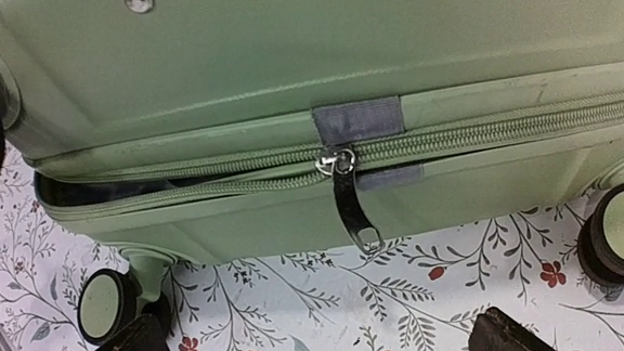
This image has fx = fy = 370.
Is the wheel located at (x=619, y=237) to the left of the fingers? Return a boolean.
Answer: false
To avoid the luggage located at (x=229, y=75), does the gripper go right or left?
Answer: right
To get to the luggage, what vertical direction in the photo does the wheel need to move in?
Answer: up
